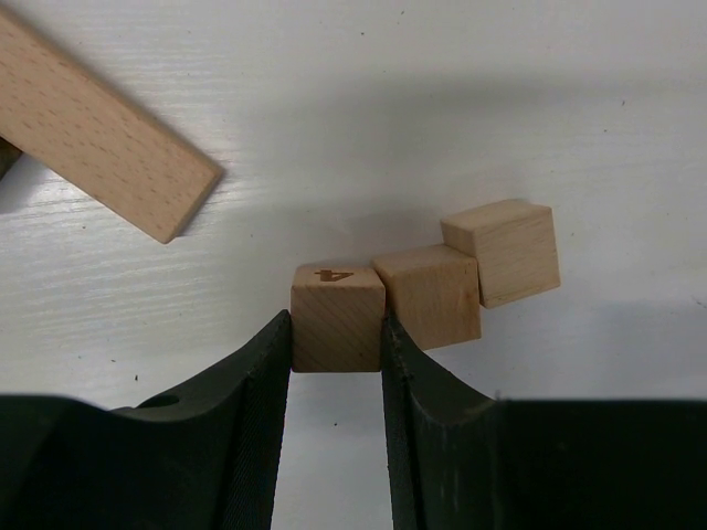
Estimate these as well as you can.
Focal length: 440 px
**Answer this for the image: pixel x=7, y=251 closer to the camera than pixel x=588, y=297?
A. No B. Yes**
B

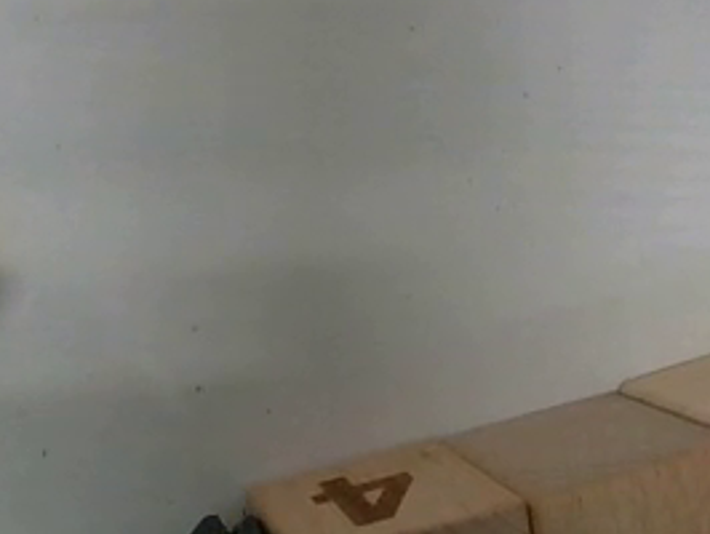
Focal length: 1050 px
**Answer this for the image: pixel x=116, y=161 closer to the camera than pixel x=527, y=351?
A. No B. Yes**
B

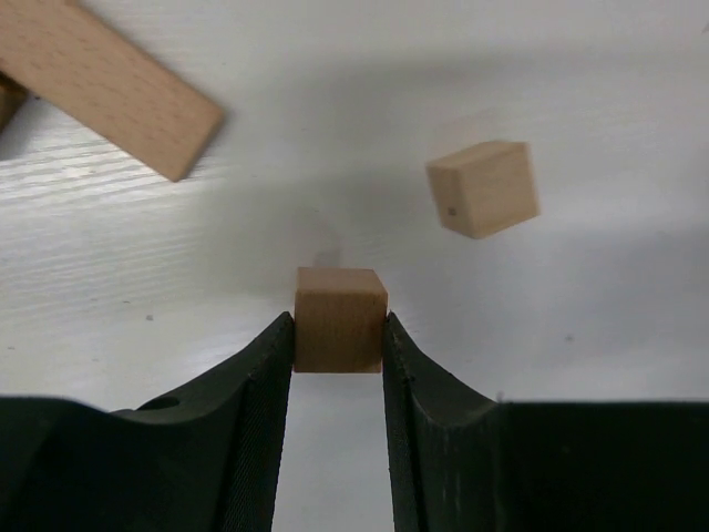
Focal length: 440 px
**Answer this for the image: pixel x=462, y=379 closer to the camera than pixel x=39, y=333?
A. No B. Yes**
A

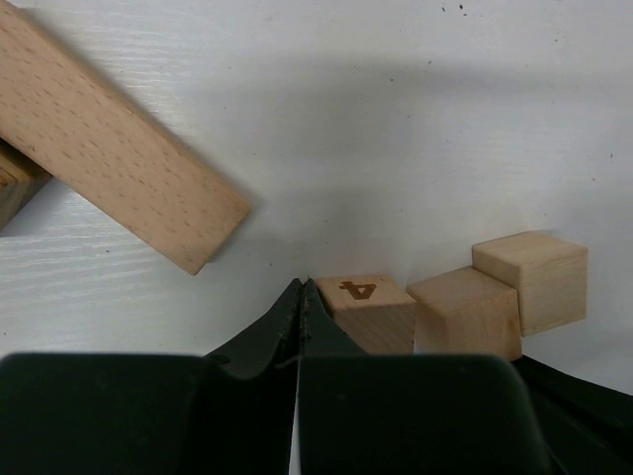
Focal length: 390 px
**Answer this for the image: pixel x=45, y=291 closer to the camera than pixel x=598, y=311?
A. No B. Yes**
B

